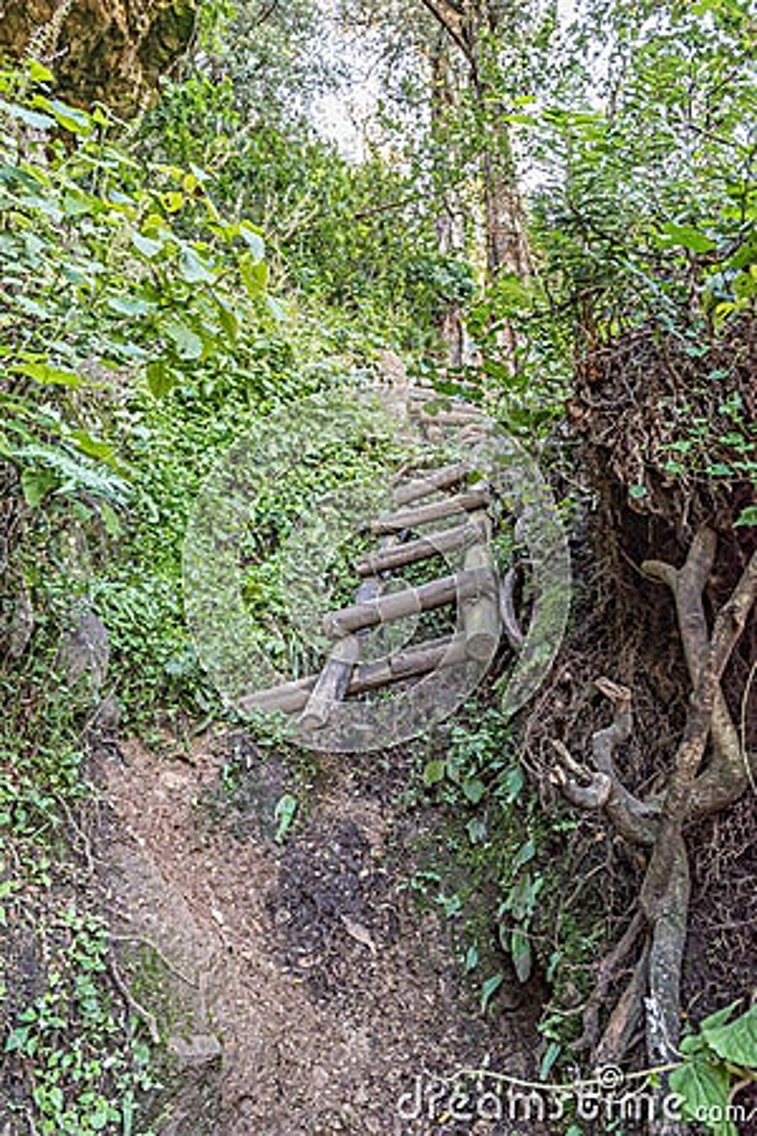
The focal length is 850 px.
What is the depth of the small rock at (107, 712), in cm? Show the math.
Edge pixels: (112, 693), (103, 736)
Real span: about 12.4 cm
Span in pixels = sqrt((112 - 103)^2 + (736 - 693)^2) = 44 px
Depth = focal length * real span / span in pixels = 850 * 12.4 / 44 = 239.5 cm
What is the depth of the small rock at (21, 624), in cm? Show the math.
Edge pixels: (28, 590), (10, 657)
Real span: about 16.6 cm
Span in pixels = sqrt((28 - 10)^2 + (657 - 590)^2) = 69 px
Depth = focal length * real span / span in pixels = 850 * 16.6 / 69 = 204.5 cm
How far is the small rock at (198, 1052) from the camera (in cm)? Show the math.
Edge pixels: (169, 1052), (222, 1047)
Real span: about 11.3 cm
Span in pixels = sqrt((222 - 169)^2 + (1052 - 1047)^2) = 53 px
Depth = focal length * real span / span in pixels = 850 * 11.3 / 53 = 181.2 cm
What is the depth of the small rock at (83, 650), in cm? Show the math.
Edge pixels: (89, 609), (79, 682)
Real span: about 20.3 cm
Span in pixels = sqrt((89 - 79)^2 + (682 - 609)^2) = 74 px
Depth = focal length * real span / span in pixels = 850 * 20.3 / 74 = 233.2 cm
